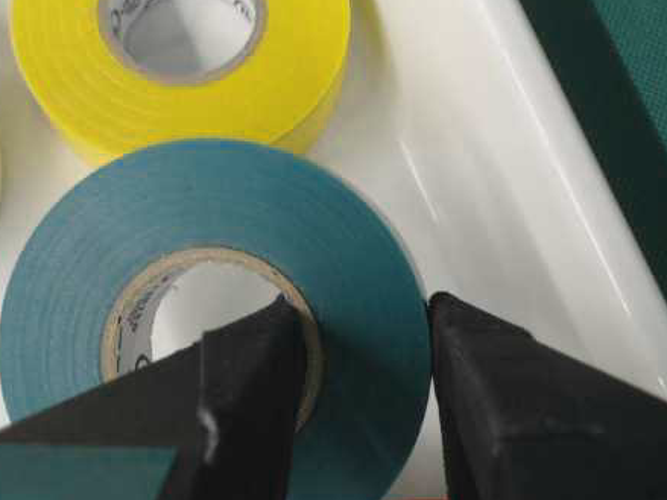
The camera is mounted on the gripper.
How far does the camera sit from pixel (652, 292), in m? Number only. 0.189
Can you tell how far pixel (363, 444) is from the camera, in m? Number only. 0.142
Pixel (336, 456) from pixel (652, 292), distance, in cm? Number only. 8.1
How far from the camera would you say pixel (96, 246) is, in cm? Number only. 14.2
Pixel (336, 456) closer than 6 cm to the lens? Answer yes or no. no
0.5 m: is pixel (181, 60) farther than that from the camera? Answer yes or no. no
